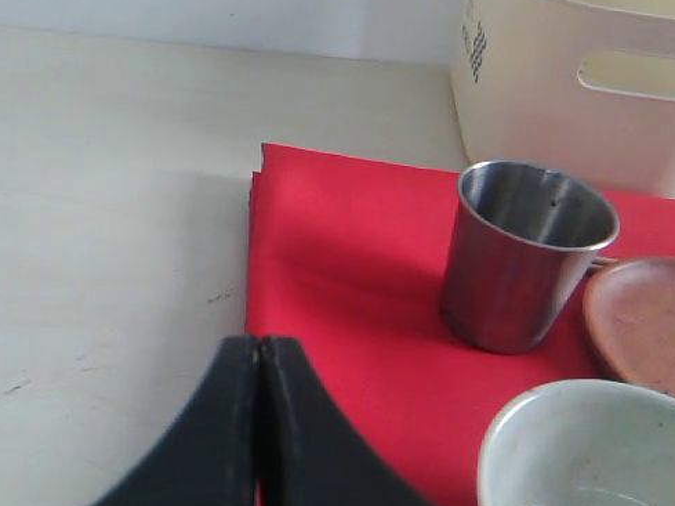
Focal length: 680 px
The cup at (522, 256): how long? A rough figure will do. Approximately 10 cm
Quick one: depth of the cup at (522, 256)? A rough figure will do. Approximately 32 cm
